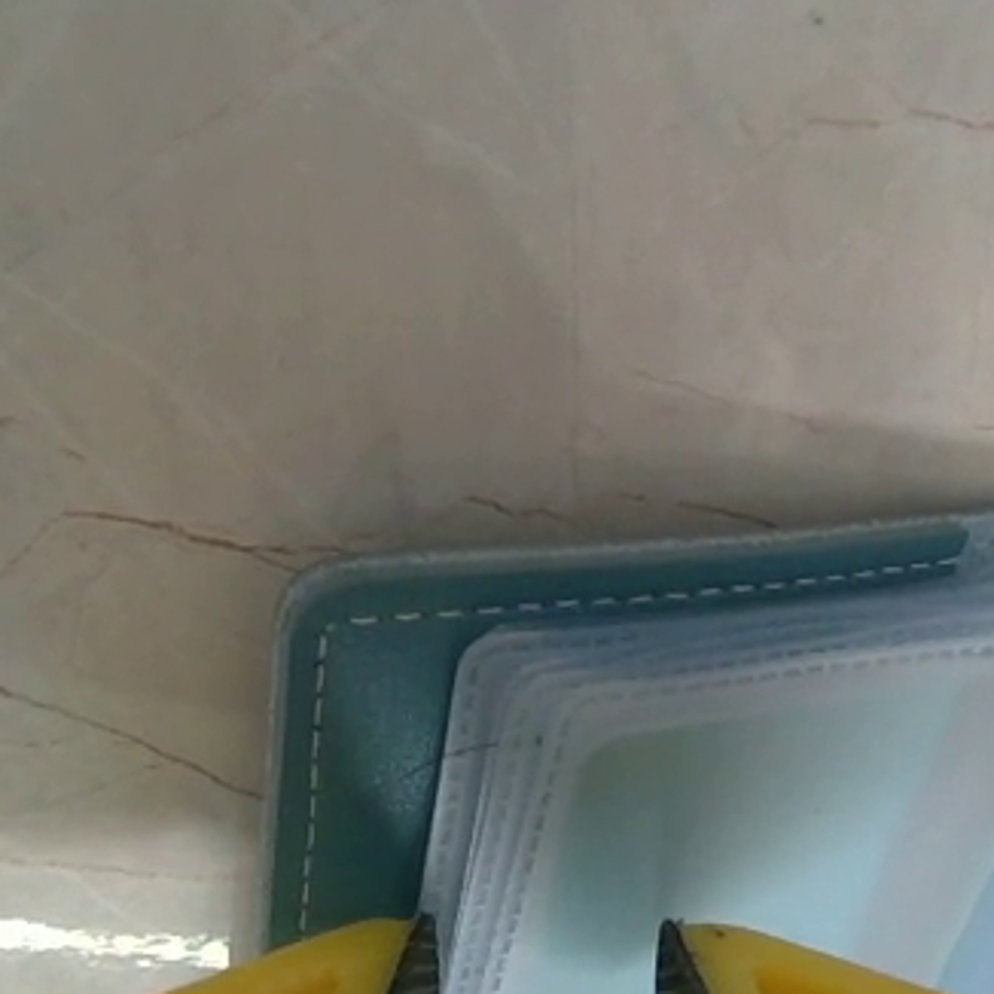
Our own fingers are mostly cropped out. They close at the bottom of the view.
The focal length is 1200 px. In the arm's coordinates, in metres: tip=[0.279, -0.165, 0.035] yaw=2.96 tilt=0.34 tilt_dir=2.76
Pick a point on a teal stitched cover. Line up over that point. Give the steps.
Teal stitched cover: at (330, 742)
Where the gripper would land: (524, 923)
Gap right in the image: about -0.013 m
Gap up in the image: about 0.016 m
Image right, in the arm's axes = (cos(yaw), sin(yaw)) = (cos(2.96), sin(2.96)) = (-0.984, 0.181)
Image up, in the arm's axes = (-sin(yaw), cos(yaw)) = (-0.181, -0.984)
Move = gap right * image right + gap up * image up = -0.013 * (-0.984, 0.181) + 0.016 * (-0.181, -0.984) = (0.010, -0.018) m
Target = tip + move = (0.279, -0.165) + (0.010, -0.018) = (0.289, -0.183) m
Length of the move = sqrt(0.010^2 + (-0.018)^2) = 0.021 m
Already lined up (within 0.02 m)? 0.021 >= 0.02, so no
